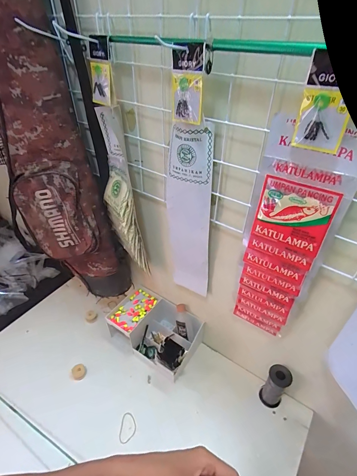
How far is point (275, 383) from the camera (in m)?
0.61
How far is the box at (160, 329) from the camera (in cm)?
75.8
